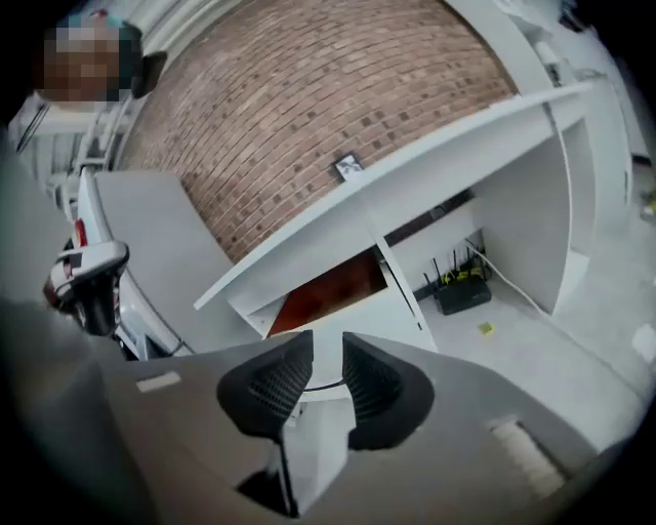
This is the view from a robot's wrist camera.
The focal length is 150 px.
depth at the router at 461,292 (metres)	0.653
estimated depth of the spot at 283,266 (metres)	0.242
3D dist the spot at 214,267 to the router at 461,292 (metres)	1.283
depth reading for the spot at 205,209 (metres)	0.770
the spot at 423,290 camera distance (metres)	0.792
the spot at 342,247 depth (from camera) (metres)	0.222
